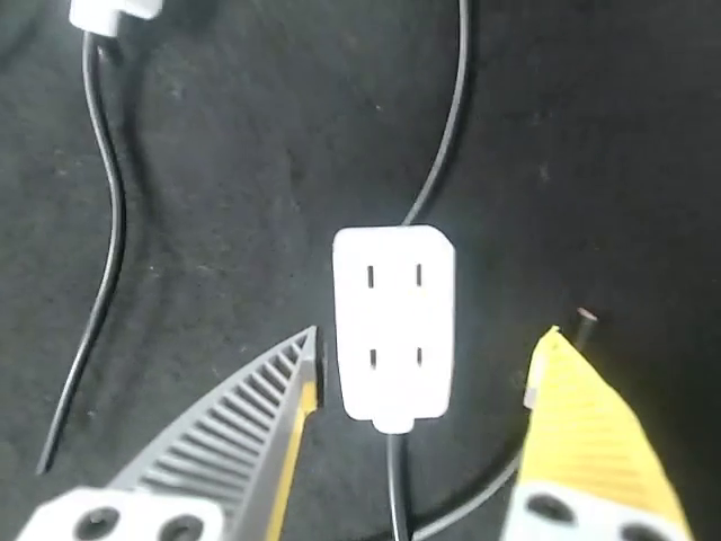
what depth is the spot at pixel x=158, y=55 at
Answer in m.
About 0.145 m
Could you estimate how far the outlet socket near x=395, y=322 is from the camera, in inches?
About 4.3 in
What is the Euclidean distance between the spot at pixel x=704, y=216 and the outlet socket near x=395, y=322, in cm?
About 9.6 cm
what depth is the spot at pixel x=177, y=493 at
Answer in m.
About 0.078 m
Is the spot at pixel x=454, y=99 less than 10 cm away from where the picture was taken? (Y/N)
N
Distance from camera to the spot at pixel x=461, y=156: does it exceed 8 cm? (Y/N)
Y
